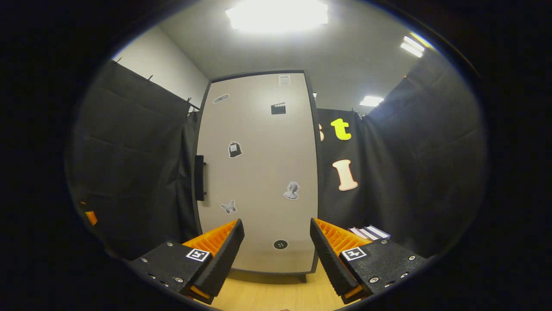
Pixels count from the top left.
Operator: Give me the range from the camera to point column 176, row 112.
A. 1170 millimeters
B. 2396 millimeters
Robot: A
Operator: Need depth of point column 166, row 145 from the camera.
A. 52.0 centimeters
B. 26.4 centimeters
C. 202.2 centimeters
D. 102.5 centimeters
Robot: D
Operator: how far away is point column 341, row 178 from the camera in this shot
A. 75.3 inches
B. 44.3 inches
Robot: B
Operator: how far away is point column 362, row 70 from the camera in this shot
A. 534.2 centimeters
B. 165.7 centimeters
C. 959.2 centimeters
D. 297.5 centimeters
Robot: B
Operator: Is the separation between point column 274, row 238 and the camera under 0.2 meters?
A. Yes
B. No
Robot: B
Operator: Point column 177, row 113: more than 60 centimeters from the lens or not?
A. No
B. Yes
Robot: B
